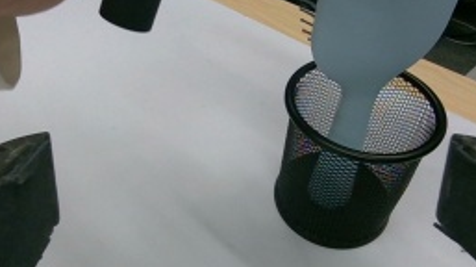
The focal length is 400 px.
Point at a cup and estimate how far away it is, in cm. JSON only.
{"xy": [356, 186], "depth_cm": 22.5}
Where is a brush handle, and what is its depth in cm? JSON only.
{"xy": [360, 86], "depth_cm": 20.9}
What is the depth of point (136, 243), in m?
0.28
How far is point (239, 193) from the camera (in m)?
0.30
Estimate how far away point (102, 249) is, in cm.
27.4
